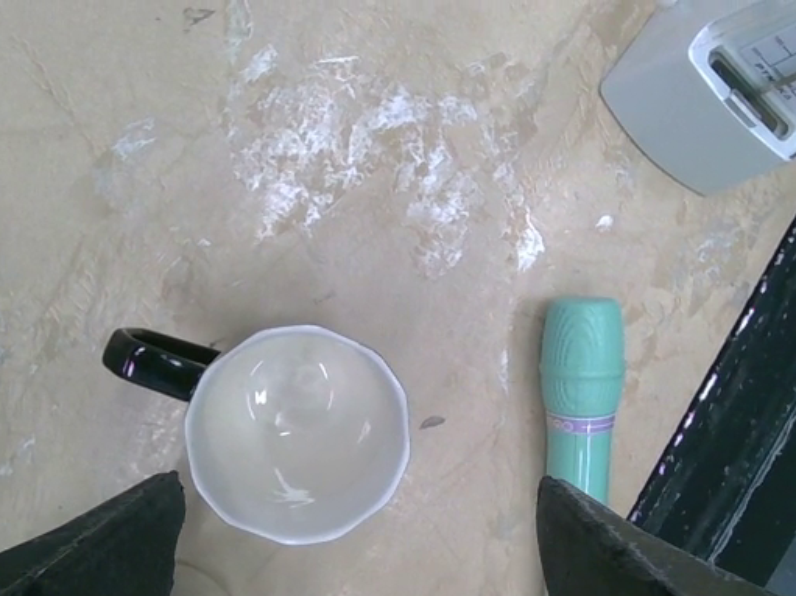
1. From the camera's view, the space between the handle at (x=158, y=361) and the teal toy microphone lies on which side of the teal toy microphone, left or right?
Left
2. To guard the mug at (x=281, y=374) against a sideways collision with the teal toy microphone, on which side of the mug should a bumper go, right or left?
Right
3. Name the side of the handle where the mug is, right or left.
Right
